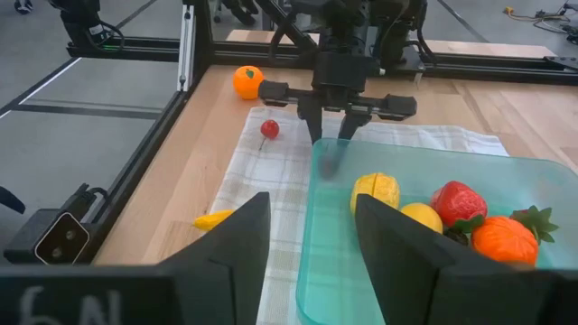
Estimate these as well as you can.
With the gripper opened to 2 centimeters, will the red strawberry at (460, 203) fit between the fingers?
No.

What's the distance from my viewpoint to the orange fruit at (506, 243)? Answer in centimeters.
Around 25.4 centimeters.

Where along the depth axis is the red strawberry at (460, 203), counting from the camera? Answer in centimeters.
Around 27.5 centimeters.

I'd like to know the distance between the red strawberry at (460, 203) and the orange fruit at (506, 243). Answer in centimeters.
Around 4.8 centimeters.

